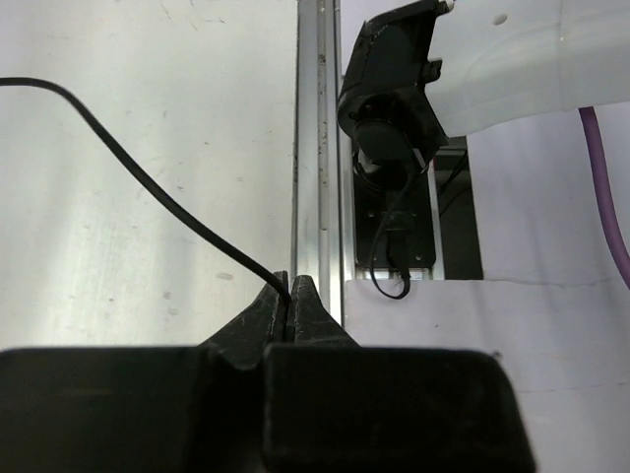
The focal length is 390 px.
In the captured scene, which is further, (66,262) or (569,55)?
(66,262)

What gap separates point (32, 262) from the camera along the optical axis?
340 millimetres

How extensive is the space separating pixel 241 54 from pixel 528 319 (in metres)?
0.377

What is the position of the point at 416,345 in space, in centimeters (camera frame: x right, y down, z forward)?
(9.1, 8.8, 32.1)

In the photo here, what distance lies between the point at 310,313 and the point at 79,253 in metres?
0.316

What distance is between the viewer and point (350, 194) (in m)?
0.359

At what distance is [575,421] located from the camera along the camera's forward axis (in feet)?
0.999

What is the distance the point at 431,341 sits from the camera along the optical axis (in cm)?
32.2

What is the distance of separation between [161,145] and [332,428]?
387mm

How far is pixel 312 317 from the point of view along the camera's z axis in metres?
0.099

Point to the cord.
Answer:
(148,182)

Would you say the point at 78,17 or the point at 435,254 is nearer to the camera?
the point at 435,254

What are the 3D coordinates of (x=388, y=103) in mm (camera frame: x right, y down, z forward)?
(50, -83, 236)

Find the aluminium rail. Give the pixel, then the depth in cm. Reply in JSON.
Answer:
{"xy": [315, 148], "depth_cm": 39.3}

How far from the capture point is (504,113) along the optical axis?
0.708 feet

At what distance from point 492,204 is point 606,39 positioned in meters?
0.206

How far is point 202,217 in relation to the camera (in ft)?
1.158

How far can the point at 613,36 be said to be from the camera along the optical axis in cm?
16.8

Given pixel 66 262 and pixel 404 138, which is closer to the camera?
pixel 404 138
